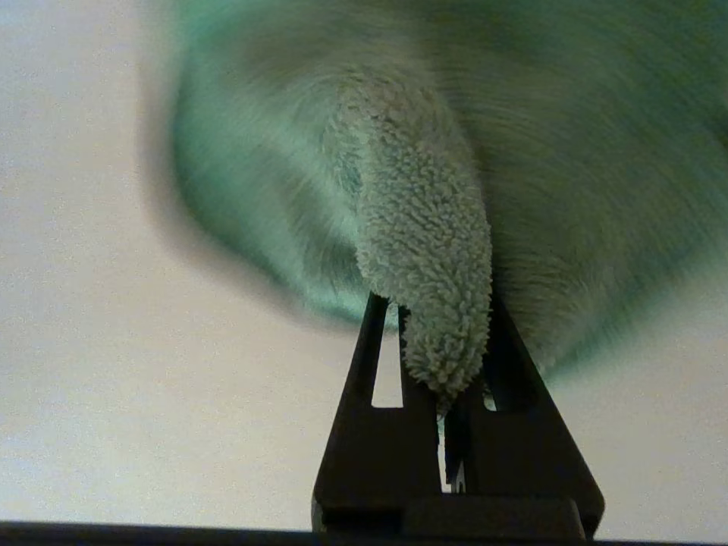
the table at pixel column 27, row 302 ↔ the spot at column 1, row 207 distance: 1.7 inches
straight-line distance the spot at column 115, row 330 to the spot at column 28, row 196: 2.6 inches
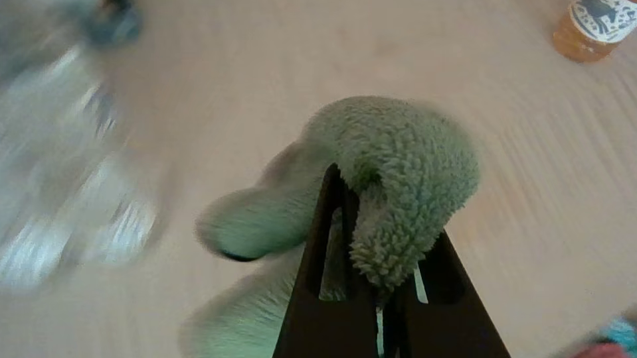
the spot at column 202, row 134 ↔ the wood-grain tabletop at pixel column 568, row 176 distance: 13.9 inches
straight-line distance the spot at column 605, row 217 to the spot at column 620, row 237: 0.8 inches
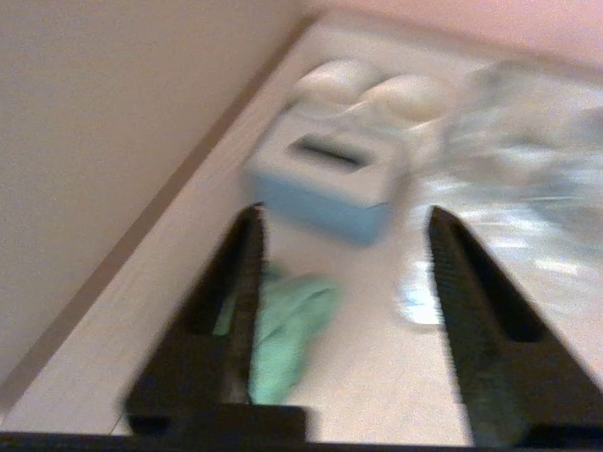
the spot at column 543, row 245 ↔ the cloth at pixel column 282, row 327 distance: 13.1 inches
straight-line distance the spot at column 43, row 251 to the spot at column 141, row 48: 5.9 inches
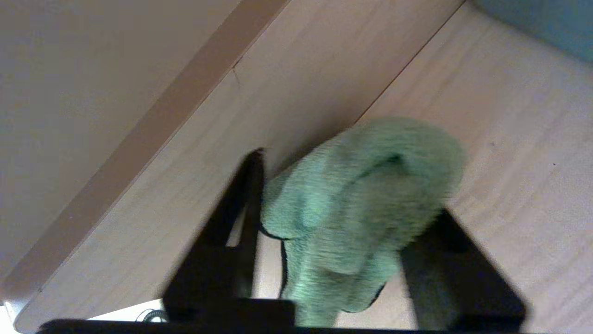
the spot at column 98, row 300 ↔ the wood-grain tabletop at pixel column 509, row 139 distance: 10.7 inches
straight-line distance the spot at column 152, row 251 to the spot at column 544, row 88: 10.7 inches
